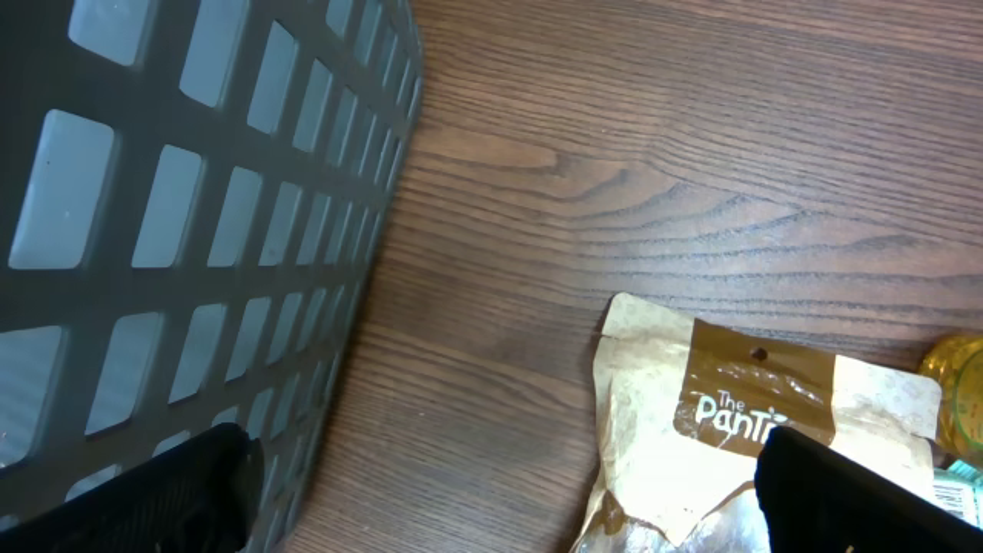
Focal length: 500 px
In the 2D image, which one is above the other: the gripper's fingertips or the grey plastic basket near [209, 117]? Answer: The grey plastic basket near [209, 117].
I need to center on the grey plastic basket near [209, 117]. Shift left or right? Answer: Left.
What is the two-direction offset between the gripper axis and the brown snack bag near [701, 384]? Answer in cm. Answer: Right 10.1 centimetres; down 8.0 centimetres.
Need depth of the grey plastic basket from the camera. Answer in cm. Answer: ~12.2 centimetres.
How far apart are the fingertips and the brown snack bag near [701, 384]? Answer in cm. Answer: ~17.8 centimetres.
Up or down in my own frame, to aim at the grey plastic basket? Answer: Up.
